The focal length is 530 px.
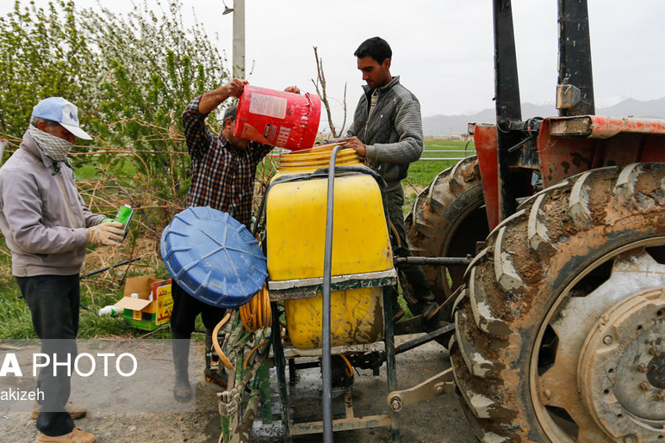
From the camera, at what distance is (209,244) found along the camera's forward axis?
2425 millimetres

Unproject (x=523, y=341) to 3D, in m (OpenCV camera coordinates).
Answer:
(0.78, 0.49, 2.18)

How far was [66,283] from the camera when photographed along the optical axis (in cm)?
307

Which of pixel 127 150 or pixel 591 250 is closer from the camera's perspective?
pixel 591 250

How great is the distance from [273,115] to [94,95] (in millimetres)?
5513

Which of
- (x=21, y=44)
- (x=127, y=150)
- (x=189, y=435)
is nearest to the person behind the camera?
(x=189, y=435)

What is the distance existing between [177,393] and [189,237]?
4.93 feet

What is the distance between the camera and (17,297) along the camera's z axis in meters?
5.24

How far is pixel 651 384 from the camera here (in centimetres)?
228

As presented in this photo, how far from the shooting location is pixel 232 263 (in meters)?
2.40

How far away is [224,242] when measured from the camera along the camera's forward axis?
2.47m

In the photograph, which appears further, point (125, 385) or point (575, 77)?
point (125, 385)

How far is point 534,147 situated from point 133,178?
14.6 ft

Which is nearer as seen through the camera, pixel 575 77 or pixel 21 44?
pixel 575 77

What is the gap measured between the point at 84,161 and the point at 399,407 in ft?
18.9

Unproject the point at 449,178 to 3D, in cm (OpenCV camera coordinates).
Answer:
(82, -30, 371)

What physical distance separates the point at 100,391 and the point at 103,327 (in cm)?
109

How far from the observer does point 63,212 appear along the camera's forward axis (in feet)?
10.1

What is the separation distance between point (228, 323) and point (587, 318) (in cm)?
190

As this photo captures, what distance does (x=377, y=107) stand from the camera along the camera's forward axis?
3.63m

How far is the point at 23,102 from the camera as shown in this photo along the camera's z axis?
22.7ft

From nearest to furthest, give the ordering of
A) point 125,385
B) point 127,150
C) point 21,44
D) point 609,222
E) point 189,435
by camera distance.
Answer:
point 609,222, point 189,435, point 125,385, point 127,150, point 21,44

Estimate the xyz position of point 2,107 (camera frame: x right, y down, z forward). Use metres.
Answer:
(-4.35, -1.51, 6.85)
